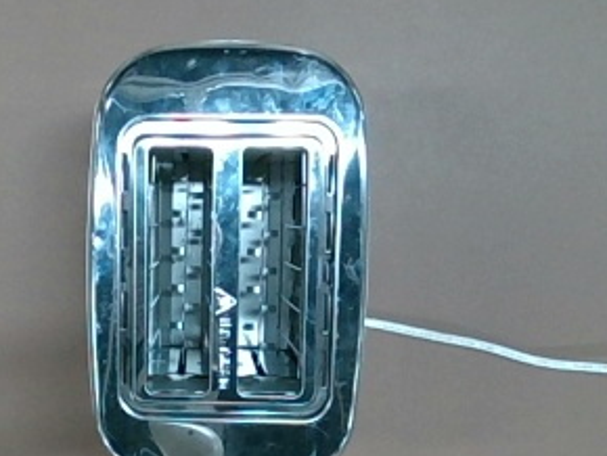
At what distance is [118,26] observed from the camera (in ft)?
2.024

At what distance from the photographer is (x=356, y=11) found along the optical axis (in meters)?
0.639

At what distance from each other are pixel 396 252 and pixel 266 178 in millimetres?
205

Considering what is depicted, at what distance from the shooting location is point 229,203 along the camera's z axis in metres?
0.453

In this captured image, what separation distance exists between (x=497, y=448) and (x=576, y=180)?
216mm

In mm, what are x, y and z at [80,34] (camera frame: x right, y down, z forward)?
(-170, -148, 614)

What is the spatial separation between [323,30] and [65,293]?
0.282m

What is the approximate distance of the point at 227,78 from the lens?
450mm

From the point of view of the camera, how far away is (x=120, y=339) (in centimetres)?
44.7

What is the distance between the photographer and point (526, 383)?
0.663 m

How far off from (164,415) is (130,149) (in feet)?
0.494

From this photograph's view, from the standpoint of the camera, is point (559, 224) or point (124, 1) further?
point (559, 224)

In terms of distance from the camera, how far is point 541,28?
657 millimetres

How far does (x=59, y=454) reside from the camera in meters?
0.619

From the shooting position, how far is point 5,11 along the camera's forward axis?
606 mm

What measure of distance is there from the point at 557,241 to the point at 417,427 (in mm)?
179

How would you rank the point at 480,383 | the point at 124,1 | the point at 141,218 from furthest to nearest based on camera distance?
1. the point at 480,383
2. the point at 124,1
3. the point at 141,218

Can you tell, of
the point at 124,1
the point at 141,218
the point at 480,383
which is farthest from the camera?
the point at 480,383

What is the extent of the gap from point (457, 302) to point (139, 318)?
0.292 meters

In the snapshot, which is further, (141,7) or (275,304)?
(141,7)

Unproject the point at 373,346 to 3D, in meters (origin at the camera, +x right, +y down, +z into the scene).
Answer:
(0.053, 0.093, 0.647)

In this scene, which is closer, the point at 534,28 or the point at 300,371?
the point at 300,371

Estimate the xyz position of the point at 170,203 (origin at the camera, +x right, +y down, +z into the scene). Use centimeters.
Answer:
(-7.7, -1.4, 46.7)
